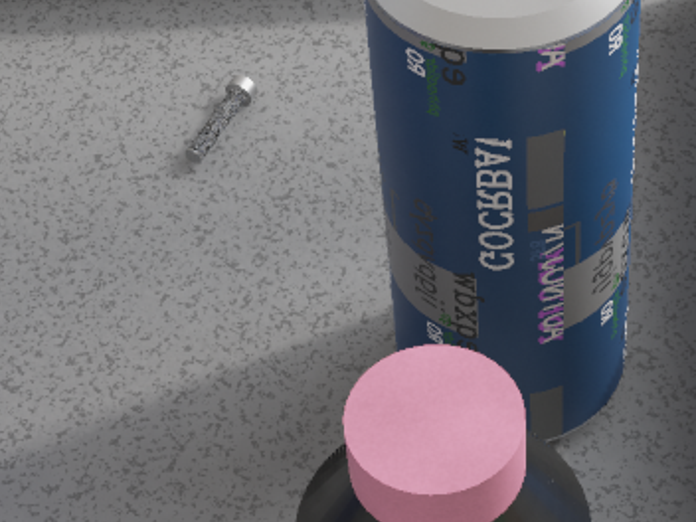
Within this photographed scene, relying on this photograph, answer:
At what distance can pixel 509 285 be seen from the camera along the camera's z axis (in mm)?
424

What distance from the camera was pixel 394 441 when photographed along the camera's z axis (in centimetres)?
33.9

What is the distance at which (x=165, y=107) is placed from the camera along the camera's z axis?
550 mm

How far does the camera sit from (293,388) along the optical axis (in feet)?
1.602
